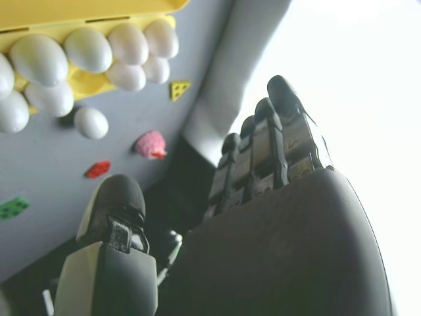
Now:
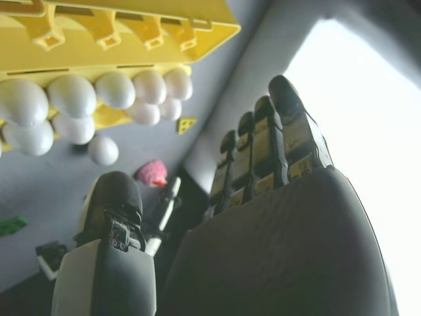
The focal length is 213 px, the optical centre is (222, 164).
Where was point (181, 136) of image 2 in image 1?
[175, 103]
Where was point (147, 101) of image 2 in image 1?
[127, 61]
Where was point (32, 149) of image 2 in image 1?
[7, 126]
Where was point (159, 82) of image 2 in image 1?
[139, 38]
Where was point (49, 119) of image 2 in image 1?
[19, 90]
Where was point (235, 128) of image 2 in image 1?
[233, 89]
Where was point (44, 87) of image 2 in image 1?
[4, 52]
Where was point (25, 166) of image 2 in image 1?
[11, 146]
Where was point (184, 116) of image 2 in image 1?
[176, 80]
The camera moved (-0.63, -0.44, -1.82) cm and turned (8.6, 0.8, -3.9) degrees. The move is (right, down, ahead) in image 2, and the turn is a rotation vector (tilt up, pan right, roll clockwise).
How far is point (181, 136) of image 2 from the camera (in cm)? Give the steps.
Match in image 1: (175, 103)
Lens distortion: small
Without the rotation = (175, 103) rotated by (-8.6, -0.8, 3.9) degrees = (176, 133)
Parallax in x = 176 - 181 = -5 px, too small to triangulate
Estimated depth ~ 50.4 cm
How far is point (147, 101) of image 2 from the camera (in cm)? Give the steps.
Match in image 1: (127, 61)
Lens distortion: small
Without the rotation = (127, 61) rotated by (-8.6, -0.8, 3.9) degrees = (135, 92)
Parallax in x = 135 - 147 = -12 px
Pixels from centre = 135 - 222 = -87 px
Depth = (focal length * move right - pixels from centre * move ahead) / parallax = (213 * (-0.63) - (-87) * (-1.82)) / (-12) = (-134.19 - 158.34) / (-12) = -292.53 / (-12) = 24.4 cm
